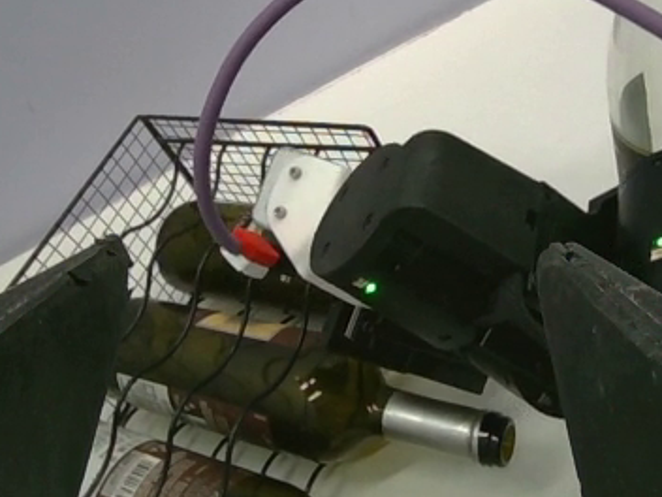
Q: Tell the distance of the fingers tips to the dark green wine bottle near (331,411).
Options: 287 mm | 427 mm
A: 287 mm
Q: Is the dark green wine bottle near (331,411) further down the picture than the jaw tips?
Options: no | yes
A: yes
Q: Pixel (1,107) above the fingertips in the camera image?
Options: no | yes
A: yes
